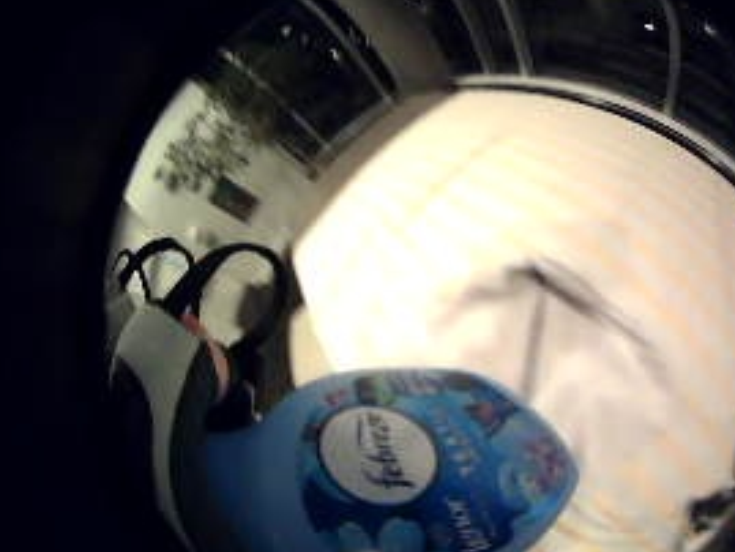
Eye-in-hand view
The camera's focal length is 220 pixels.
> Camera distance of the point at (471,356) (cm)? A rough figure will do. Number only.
25
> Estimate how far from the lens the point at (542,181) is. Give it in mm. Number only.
279
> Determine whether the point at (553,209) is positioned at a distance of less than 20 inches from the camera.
yes
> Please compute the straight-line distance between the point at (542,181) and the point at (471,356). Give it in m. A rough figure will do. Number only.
0.32
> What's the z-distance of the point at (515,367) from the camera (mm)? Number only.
200
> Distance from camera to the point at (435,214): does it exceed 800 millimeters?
no
